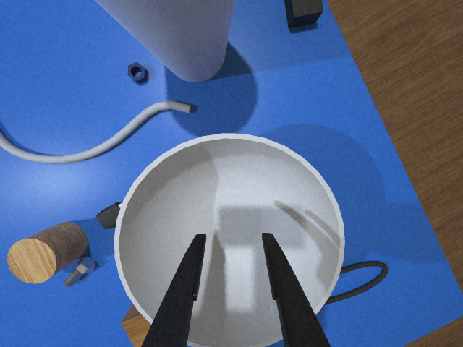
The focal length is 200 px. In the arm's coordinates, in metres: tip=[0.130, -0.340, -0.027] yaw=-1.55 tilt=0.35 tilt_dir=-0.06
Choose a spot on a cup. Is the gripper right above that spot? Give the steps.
Cup: pixel (179, 32)
Going straight down, the gripper lands at: (231, 207)
Offset right in the picture: about -0.023 m
Offset up in the picture: about 0.098 m
Picture right, in the arm's axes = (cos(yaw), sin(yaw)) = (cos(-1.55), sin(-1.55)) = (0.021, -1.000)
Picture up, in the arm's axes = (-sin(yaw), cos(yaw)) = (1.000, 0.021)
Move = offset right * picture right + offset up * picture up = -0.023 * (0.021, -1.000) + 0.098 * (1.000, 0.021) = (0.098, 0.025) m
Goal = tip + move = (0.130, -0.340) + (0.098, 0.025) = (0.228, -0.315) m
Length of the move = sqrt(0.098^2 + 0.025^2) = 0.101 m
Lined up (within 0.02 m)? 0.101 >= 0.02, so no
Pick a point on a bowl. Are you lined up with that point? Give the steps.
Bowl: pixel (234, 219)
Going straight down, the gripper lands at: (231, 207)
Offset right in the picture: about 0.002 m
Offset up in the picture: about -0.010 m
Picture right, in the arm's axes = (cos(yaw), sin(yaw)) = (cos(-1.55), sin(-1.55)) = (0.021, -1.000)
Picture up, in the arm's axes = (-sin(yaw), cos(yaw)) = (1.000, 0.021)
Move = offset right * picture right + offset up * picture up = 0.002 * (0.021, -1.000) + (-0.010) * (1.000, 0.021) = (-0.010, -0.002) m
Goal = tip + move = (0.130, -0.340) + (-0.010, -0.002) = (0.120, -0.342) m
Length of the move = sqrt((-0.010)^2 + (-0.002)^2) = 0.010 m
Lined up (within 0.02 m)? 0.010 < 0.02, so yes
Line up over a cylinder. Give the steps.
Cylinder: pixel (46, 252)
Going straight down, the gripper lands at: (231, 207)
Offset right in the picture: about -0.136 m
Offset up in the picture: about -0.022 m
Picture right, in the arm's axes = (cos(yaw), sin(yaw)) = (cos(-1.55), sin(-1.55)) = (0.021, -1.000)
Picture up, in the arm's axes = (-sin(yaw), cos(yaw)) = (1.000, 0.021)
Move = offset right * picture right + offset up * picture up = -0.136 * (0.021, -1.000) + (-0.022) * (1.000, 0.021) = (-0.025, 0.136) m
Goal = tip + move = (0.130, -0.340) + (-0.025, 0.136) = (0.105, -0.204) m
Length of the move = sqrt((-0.025)^2 + 0.136^2) = 0.138 m
Lined up before the move (within 0.02 m)? 0.138 >= 0.02, so no
